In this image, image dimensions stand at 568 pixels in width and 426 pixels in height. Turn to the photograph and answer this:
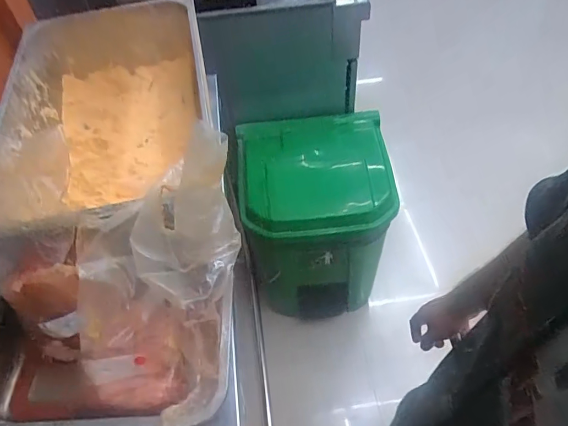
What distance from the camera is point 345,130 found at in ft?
3.963

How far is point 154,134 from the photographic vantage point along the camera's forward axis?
32.53 inches

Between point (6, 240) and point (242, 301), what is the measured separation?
0.887m

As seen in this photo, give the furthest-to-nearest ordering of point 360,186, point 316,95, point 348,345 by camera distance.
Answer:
point 348,345, point 360,186, point 316,95

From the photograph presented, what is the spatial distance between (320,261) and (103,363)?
79.8cm

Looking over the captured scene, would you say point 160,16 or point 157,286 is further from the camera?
point 160,16

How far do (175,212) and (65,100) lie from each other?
53.2 cm

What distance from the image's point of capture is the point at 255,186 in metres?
1.340

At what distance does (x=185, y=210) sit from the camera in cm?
48.9

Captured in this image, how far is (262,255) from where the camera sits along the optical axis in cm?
125.4

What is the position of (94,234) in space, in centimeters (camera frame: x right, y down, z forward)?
(-21.1, 2.4, 49.3)

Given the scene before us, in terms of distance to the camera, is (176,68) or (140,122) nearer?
(140,122)

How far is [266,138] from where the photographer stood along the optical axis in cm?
124.5

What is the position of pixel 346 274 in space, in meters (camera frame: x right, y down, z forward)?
(0.194, 0.191, 1.373)

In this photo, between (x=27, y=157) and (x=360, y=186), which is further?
(x=360, y=186)

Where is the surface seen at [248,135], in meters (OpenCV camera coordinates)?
(-0.099, -0.216, 1.235)

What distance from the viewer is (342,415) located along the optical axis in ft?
4.652

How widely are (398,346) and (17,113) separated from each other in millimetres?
1443

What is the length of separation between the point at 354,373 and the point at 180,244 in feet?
4.294

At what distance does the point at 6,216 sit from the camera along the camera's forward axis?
1.617ft

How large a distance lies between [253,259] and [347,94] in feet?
1.789

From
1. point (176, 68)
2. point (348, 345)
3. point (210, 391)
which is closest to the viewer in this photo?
point (210, 391)

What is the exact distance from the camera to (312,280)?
137.6 cm
